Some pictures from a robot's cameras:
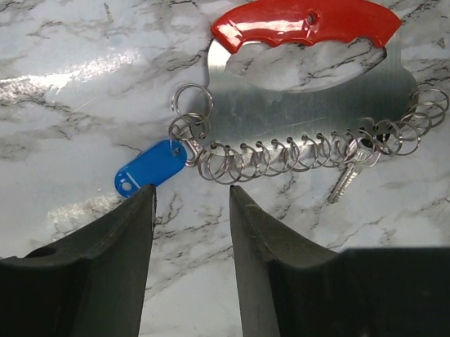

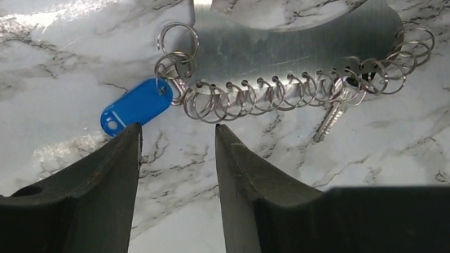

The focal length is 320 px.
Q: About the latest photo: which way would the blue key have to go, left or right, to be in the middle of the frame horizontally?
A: right
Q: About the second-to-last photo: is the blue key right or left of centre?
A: left
